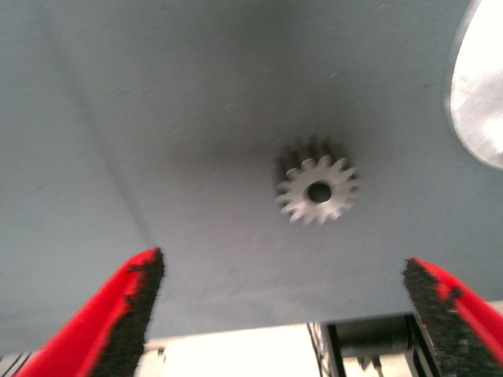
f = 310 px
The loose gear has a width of 0.037 m.
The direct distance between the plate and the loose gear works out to 0.090 m.
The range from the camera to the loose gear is 0.154 m.
